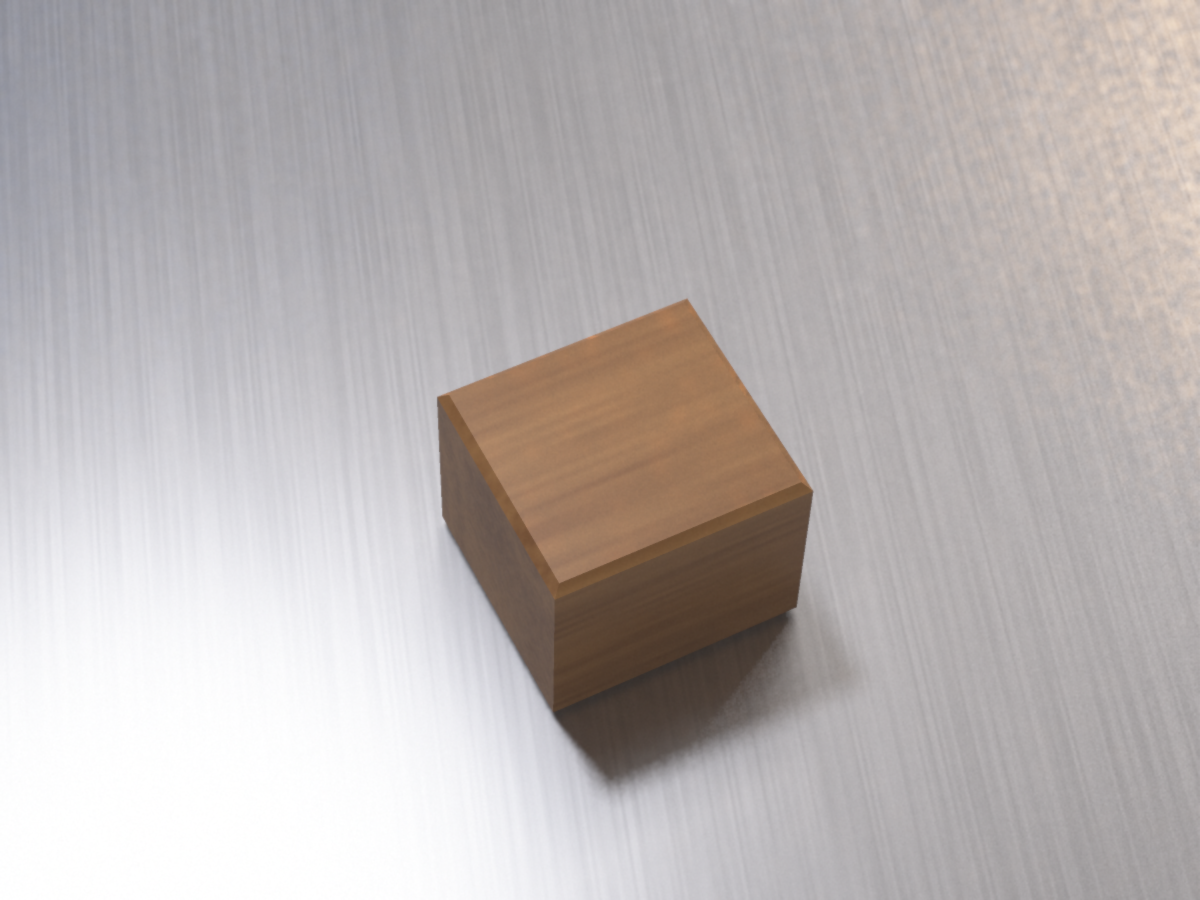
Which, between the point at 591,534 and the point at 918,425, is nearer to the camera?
the point at 591,534

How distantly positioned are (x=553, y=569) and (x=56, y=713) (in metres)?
0.080

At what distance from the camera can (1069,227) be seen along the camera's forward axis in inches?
18.86

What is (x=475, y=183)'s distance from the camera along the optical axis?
482 millimetres

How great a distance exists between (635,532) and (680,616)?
0.022 meters

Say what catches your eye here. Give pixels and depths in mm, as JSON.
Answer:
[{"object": "block", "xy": [622, 502], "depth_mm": 406}]

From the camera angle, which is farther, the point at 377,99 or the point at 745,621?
the point at 377,99

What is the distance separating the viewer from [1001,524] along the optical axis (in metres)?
0.446

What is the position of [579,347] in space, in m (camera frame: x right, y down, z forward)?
(-0.003, -0.015, 0.421)

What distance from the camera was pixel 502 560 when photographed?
418 mm

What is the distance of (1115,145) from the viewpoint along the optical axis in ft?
1.605

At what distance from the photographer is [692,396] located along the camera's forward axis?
41.6cm

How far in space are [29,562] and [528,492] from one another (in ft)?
0.272

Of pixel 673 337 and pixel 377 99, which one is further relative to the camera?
pixel 377 99

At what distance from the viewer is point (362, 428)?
1.488 feet

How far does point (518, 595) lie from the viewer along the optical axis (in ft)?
1.367

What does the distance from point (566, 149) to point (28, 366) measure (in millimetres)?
96

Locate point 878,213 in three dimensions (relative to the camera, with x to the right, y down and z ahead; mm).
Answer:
(46, -39, 480)
